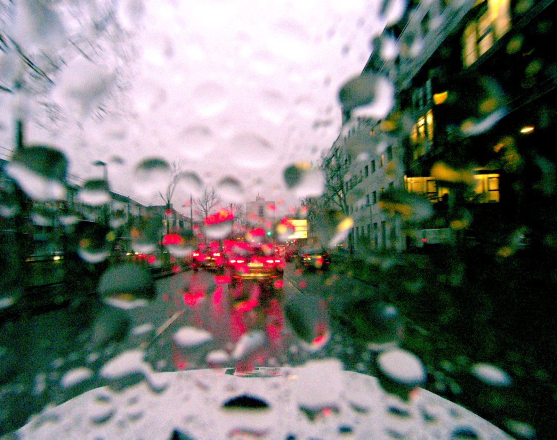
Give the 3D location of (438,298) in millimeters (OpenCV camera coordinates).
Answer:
(3411, 1676, 7538)

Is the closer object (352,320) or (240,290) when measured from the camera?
(352,320)

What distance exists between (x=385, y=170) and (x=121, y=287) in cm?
2919

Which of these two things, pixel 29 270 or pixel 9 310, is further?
pixel 29 270

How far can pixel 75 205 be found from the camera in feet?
225

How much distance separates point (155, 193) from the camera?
22.4 metres

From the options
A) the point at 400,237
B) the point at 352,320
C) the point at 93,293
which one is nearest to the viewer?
the point at 352,320

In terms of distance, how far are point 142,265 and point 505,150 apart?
83.8ft

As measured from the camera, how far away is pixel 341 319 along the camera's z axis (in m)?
6.79

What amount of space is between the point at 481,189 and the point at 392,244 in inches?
416

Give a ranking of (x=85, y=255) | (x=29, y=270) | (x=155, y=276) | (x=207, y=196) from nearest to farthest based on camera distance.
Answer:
1. (x=29, y=270)
2. (x=85, y=255)
3. (x=155, y=276)
4. (x=207, y=196)

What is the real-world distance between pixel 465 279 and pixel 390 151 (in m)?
3.75

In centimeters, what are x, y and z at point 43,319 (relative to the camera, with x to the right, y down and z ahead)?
(-503, 209, 668)

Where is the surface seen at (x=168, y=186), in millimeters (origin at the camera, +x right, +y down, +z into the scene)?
(-7635, -2299, 22811)

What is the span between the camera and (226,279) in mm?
10353

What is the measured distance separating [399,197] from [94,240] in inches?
1034

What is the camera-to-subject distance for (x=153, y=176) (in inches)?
850

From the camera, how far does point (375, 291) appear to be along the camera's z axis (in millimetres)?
10160

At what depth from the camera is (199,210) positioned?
3390 cm

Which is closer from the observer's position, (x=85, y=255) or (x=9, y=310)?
(x=9, y=310)

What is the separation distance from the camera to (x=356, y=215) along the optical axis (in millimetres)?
46780

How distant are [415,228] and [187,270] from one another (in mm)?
21738

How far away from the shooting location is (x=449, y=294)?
316 inches
